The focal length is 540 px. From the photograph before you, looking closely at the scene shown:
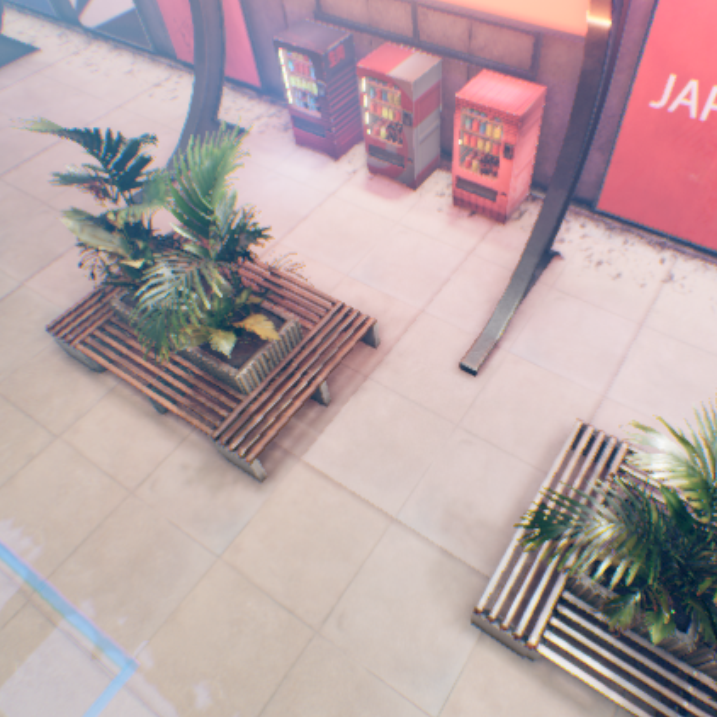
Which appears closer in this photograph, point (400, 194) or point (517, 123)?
point (517, 123)

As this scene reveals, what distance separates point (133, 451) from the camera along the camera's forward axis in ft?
25.0

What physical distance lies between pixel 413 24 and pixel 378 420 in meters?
6.57

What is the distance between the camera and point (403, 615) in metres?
5.95

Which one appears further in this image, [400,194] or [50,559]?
[400,194]

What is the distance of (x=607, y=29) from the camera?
5884mm

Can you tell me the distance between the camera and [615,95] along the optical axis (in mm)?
7796

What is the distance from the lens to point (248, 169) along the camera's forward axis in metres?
11.2

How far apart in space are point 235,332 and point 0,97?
1084 centimetres

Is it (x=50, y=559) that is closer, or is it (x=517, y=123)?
(x=50, y=559)

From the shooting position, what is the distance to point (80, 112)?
1304cm

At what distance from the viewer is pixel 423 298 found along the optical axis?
8694 millimetres

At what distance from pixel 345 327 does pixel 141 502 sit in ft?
11.3

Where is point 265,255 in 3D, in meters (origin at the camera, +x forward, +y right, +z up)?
(9.66, -1.53, 1.76)

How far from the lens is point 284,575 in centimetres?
640

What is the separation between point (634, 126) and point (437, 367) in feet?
15.3

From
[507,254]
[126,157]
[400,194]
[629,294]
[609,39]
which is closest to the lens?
[609,39]

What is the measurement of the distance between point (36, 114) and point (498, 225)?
35.1ft

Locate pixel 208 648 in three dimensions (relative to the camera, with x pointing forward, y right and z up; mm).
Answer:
(6044, -1585, -3141)

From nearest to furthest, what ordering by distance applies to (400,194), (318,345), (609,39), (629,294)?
(609,39) → (318,345) → (629,294) → (400,194)

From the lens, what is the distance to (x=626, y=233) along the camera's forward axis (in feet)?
29.8

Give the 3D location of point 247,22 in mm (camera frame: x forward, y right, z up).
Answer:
(11369, -2148, 6722)

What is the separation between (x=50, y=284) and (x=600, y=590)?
31.1 feet
